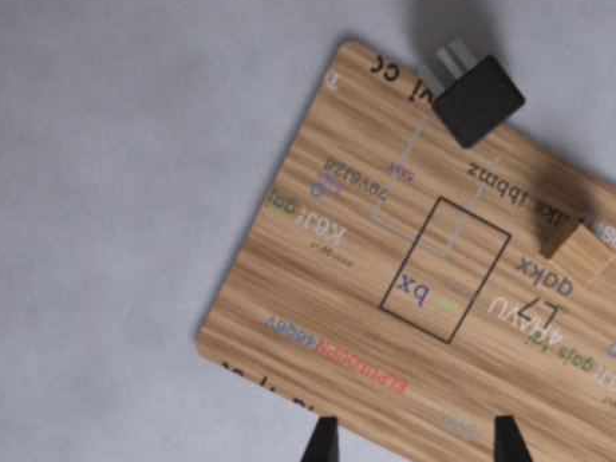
Query: tool tip to the plug, in tool frame
Tell me briefly.
Result: You'd move 1.1 in right, 3.0 in up and 8.3 in forward.
Query: Determine whether the surface at (577, 308) is within 22 in of the end-effector fingertips. (yes/no)
Result: yes
Query: Which way in the onboard image, up or down, gets the tool pointing at the surface at (427, 210)? Tell me briefly.
Result: Nudge it up.
Query: How much distance separates the camera from the cube? Tell me briefly.
Result: It's 13.7 in away.
Query: Along the direction of approach, how far does the surface at (121, 376) lie ahead of the tips? Tell me briefly.
Result: Something like 9.2 in.
Query: The cube - right of the hand or not? (yes/no)
Result: yes
